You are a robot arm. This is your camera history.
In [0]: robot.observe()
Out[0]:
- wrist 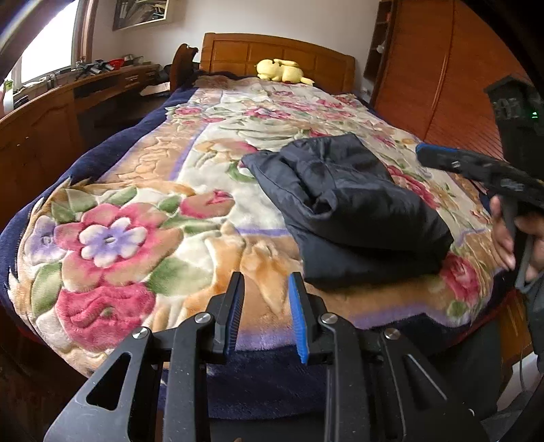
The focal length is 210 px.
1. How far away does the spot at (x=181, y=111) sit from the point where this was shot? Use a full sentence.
The spot at (x=181, y=111) appears at a camera distance of 69.6 centimetres.
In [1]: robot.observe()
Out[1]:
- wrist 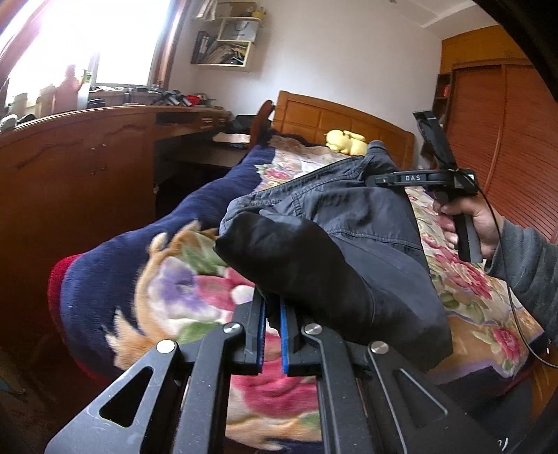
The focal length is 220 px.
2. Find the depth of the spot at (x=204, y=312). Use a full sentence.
The spot at (x=204, y=312) has a depth from the camera of 20.7 centimetres.
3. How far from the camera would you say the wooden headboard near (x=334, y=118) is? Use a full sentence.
The wooden headboard near (x=334, y=118) is at a depth of 172.5 centimetres.
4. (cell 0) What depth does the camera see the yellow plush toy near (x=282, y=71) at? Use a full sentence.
The yellow plush toy near (x=282, y=71) has a depth from the camera of 130.2 centimetres.
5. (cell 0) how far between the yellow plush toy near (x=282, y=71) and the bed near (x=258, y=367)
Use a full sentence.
The direct distance between the yellow plush toy near (x=282, y=71) and the bed near (x=258, y=367) works out to 177.7 centimetres.
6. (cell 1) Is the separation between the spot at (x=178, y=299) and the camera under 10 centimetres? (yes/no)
no
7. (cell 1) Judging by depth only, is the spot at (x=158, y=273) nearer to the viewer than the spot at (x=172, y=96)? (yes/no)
yes
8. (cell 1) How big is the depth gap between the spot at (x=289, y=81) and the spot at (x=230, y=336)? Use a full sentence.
The extra depth of the spot at (x=289, y=81) over the spot at (x=230, y=336) is 159.2 centimetres.
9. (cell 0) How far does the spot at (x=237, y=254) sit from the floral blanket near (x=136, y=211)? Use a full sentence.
The floral blanket near (x=136, y=211) and the spot at (x=237, y=254) are 16.9 centimetres apart.
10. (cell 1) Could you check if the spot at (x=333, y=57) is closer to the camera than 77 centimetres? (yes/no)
no
